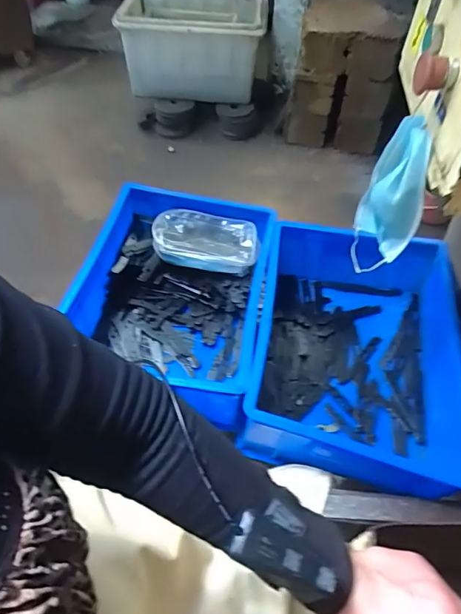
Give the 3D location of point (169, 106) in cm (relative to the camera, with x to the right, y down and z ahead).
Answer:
(-30.7, -99.7, 208.5)

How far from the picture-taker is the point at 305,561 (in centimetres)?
29.8

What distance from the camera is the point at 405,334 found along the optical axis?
0.784 m

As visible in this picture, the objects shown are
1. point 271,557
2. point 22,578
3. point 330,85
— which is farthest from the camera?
point 330,85

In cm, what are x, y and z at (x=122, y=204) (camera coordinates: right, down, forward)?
(-19.7, -18.6, 76.7)

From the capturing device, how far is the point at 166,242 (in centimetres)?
77.1

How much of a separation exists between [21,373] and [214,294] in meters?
0.571

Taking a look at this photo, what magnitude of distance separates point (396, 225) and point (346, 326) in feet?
1.026

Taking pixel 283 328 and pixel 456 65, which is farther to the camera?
pixel 283 328

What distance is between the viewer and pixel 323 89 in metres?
1.837

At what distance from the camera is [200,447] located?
0.321 m

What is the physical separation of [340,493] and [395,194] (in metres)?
0.391

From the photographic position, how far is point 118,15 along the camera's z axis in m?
1.870

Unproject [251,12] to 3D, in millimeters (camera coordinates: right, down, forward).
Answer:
(103, -1426, 2016)

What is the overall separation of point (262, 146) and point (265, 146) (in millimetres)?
19

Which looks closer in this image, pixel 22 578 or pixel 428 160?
pixel 22 578

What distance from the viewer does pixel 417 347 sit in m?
0.767

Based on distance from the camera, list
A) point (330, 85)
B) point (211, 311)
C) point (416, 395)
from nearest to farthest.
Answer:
point (416, 395), point (211, 311), point (330, 85)

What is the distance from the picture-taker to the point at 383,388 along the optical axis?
72.7 cm

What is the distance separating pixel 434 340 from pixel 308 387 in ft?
0.769

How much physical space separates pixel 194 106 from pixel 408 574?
2.067 metres

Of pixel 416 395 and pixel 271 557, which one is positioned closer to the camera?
pixel 271 557

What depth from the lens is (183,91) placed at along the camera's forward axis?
2.194 meters
